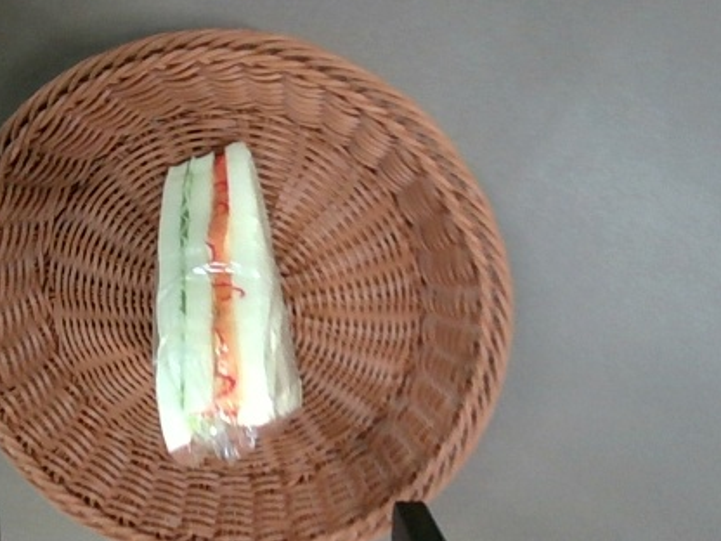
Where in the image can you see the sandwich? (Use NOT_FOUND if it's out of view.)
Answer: (224, 309)
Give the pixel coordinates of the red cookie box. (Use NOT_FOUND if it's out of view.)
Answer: NOT_FOUND
